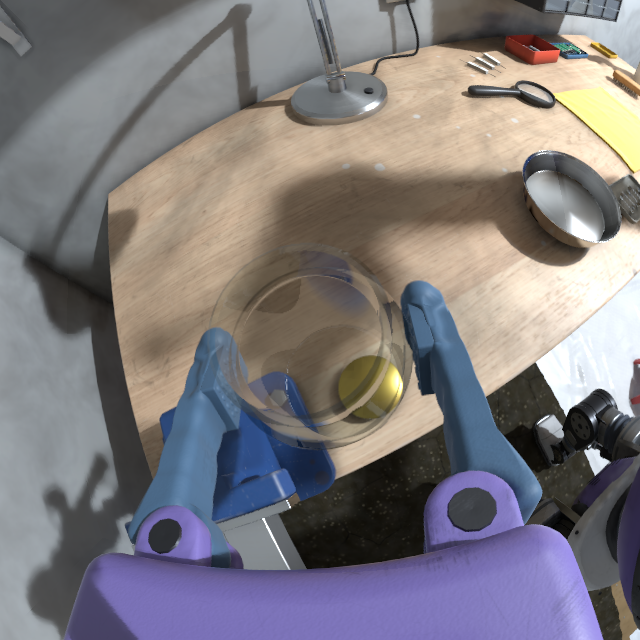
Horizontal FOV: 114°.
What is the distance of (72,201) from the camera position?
1.593ft

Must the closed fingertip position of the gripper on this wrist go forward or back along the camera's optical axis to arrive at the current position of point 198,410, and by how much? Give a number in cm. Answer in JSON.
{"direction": "back", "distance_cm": 3.8}

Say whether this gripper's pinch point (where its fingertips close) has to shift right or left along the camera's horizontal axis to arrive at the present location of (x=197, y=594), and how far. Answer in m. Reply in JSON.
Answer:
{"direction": "left", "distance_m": 0.018}

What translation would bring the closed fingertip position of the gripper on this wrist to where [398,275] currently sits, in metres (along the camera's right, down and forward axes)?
(0.086, -0.055, 0.206)

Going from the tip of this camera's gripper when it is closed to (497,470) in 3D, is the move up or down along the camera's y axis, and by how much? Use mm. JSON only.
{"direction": "down", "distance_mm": 24}

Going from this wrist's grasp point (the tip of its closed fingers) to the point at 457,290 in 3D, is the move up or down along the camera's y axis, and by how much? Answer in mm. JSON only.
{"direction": "up", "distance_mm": 38}

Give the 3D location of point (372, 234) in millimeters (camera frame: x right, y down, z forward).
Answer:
(61, -100, 365)

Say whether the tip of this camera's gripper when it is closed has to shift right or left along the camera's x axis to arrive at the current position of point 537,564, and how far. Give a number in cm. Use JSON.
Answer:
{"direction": "right", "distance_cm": 2.8}

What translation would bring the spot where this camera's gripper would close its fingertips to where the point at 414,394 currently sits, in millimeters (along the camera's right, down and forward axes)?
(92, 66, 162)

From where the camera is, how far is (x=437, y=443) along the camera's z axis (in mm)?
1048

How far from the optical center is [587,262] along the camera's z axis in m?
0.298

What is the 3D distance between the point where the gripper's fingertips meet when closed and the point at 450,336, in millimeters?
57

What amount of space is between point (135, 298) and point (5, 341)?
0.309 metres

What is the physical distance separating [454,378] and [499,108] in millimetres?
566

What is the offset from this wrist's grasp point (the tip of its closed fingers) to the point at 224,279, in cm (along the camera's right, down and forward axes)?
(-11.8, -5.7, 24.9)

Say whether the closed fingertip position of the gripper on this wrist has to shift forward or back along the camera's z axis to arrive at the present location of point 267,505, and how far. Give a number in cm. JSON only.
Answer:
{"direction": "forward", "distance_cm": 4.0}

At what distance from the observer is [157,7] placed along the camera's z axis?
0.899 feet

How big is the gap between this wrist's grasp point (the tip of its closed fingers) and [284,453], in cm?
19.8

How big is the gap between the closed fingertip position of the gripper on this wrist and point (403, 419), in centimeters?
19.7

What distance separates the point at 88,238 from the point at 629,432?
1342 mm
